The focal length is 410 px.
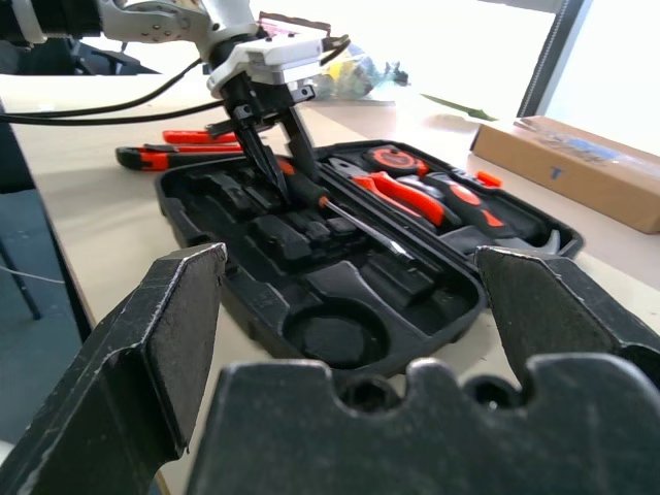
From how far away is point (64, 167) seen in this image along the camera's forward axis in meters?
0.369

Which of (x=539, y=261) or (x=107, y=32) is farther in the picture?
(x=107, y=32)

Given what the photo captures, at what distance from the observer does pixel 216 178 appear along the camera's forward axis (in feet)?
1.110

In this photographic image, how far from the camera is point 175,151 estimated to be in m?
0.401

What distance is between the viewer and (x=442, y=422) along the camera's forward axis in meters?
0.046

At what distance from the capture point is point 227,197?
1.064ft

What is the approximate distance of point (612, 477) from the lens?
0.040m

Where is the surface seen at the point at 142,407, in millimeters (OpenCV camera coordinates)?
(-28, 25, 61)

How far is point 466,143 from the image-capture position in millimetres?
640

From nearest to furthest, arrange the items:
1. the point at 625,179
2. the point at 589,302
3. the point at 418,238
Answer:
the point at 589,302 → the point at 418,238 → the point at 625,179

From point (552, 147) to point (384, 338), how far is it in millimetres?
442

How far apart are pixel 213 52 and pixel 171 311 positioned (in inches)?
13.08

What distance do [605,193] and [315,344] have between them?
1.469ft

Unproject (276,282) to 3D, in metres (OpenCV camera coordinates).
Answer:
(-0.031, 0.024, 0.264)

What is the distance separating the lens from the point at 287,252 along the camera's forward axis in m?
0.274

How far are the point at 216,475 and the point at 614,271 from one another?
409mm

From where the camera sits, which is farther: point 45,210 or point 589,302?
point 45,210

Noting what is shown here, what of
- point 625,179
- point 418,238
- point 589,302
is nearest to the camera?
point 589,302

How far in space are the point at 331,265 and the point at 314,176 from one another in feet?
0.343

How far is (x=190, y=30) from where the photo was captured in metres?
0.329

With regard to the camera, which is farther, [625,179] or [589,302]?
[625,179]

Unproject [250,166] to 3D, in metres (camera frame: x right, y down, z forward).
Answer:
(-0.067, -0.071, 0.365)
